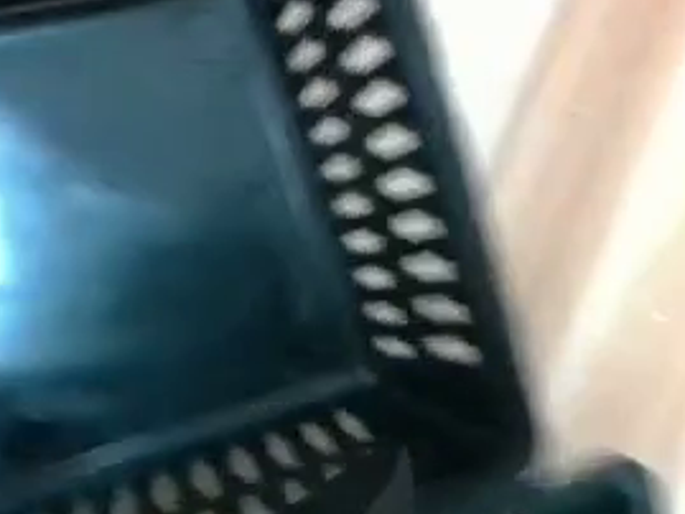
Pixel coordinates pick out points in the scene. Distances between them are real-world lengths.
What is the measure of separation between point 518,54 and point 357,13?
0.062 m

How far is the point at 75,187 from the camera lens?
0.575ft

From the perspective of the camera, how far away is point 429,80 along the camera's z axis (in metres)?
0.132

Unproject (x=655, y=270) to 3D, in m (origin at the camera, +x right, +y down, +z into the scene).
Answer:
(0.076, 0.003, 0.192)

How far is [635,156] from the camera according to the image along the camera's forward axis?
0.631 ft

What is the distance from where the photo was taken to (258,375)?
0.580 ft

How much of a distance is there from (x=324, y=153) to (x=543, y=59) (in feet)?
0.193

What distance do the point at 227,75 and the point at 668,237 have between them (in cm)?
10.7

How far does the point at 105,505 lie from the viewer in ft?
0.553

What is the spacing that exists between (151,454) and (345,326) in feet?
0.154

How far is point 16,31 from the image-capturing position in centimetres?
17.4

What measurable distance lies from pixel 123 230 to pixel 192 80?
0.109 ft

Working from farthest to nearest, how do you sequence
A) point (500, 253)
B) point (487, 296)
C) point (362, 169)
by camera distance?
point (500, 253)
point (362, 169)
point (487, 296)

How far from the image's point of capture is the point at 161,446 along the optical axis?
17.5 centimetres

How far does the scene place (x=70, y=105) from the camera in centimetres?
17.5

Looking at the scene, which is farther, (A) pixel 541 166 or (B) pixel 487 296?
(A) pixel 541 166

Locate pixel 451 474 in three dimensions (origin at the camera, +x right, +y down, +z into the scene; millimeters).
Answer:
(20, 40, 148)

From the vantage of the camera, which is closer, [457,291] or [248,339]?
[457,291]

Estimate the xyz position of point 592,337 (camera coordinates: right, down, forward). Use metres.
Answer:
(0.059, 0.019, 0.188)

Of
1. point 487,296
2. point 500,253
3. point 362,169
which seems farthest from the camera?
point 500,253

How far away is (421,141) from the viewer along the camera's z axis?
136 millimetres

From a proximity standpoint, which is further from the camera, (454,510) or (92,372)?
(92,372)
